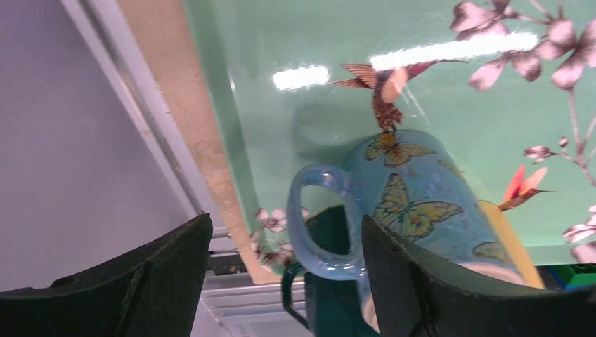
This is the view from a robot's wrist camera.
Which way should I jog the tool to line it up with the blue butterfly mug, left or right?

right

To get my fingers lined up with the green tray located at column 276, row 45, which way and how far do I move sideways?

0.3 in left

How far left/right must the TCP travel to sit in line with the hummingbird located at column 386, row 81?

2.4 in right

